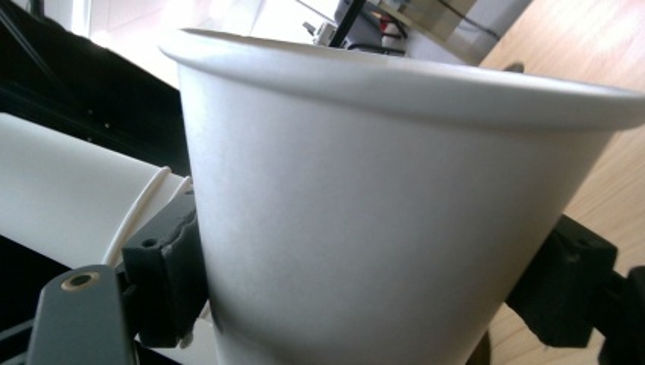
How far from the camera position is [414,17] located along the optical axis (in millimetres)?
1431

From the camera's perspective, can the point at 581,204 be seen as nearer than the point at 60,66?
Yes

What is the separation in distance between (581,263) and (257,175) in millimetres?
64

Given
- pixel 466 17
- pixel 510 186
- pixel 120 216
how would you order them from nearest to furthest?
pixel 510 186
pixel 120 216
pixel 466 17

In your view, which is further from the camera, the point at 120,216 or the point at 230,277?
the point at 120,216

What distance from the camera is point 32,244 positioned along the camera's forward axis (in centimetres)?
19.9

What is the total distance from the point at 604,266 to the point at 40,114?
1.630m

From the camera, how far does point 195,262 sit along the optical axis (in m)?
0.073

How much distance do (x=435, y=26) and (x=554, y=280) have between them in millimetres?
1613

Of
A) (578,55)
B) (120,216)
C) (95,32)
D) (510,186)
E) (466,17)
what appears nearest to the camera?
(510,186)

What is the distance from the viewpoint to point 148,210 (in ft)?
0.644

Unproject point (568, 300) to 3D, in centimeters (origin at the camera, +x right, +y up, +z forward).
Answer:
(5.0, -2.4, 6.6)

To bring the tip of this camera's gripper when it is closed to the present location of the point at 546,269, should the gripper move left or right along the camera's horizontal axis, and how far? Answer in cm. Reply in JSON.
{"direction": "right", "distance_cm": 3.9}

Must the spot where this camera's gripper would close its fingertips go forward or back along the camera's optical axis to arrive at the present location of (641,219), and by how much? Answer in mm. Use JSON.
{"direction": "forward", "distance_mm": 87}

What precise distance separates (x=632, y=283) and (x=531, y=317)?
0.065 feet

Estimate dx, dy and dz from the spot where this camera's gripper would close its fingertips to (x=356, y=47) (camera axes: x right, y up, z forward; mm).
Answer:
(326, 1281, 3019)

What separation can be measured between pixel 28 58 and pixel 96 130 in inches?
13.20

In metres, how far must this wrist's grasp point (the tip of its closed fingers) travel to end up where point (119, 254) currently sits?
0.153

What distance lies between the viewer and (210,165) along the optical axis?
5.4 cm

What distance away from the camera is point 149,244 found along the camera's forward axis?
0.215ft

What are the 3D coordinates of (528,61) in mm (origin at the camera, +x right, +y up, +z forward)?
(231, 134, 365)

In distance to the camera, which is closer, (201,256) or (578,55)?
(201,256)

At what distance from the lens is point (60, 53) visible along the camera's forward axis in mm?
1238

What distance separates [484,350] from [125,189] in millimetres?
277

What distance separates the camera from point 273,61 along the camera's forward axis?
39 mm

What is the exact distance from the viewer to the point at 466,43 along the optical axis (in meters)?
1.601

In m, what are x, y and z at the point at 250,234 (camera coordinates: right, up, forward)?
(-0.012, -0.009, 0.054)
